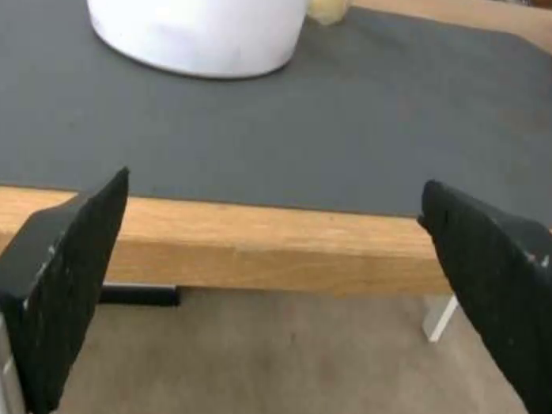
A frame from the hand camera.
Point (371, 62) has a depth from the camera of 0.409 metres.
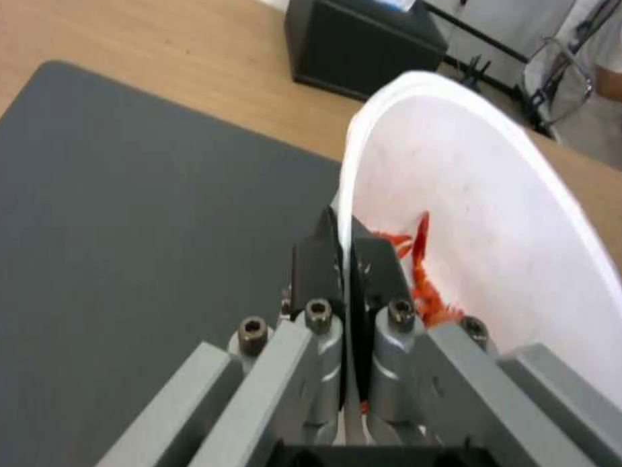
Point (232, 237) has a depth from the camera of 0.296 metres.
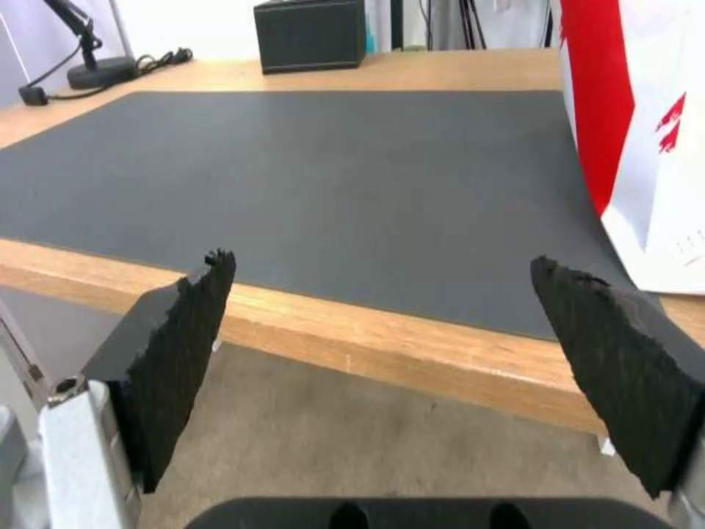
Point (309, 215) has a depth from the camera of 0.364 metres.
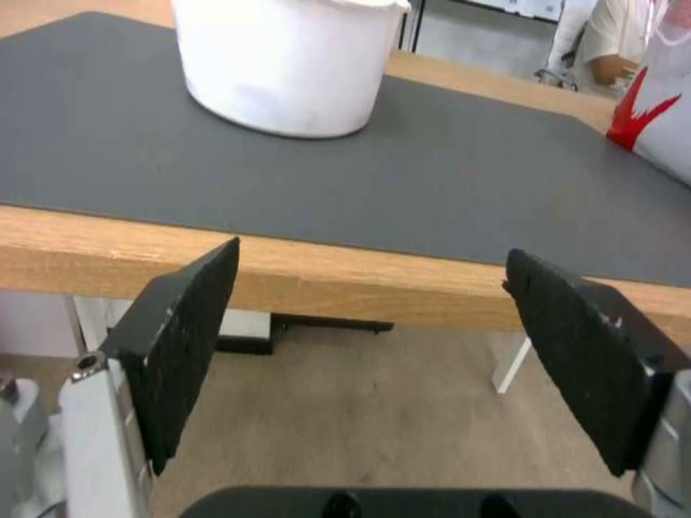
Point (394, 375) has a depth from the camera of 1.218 metres.
